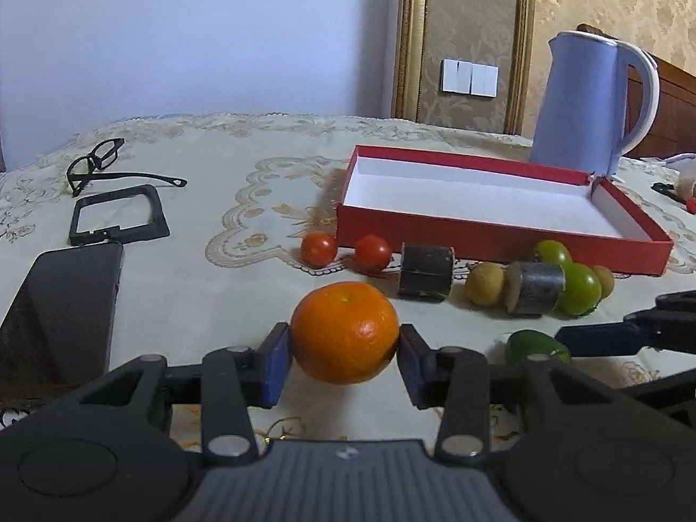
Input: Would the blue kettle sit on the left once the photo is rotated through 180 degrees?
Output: Yes
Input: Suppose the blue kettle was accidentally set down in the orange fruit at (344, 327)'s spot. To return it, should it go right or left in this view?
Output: Right
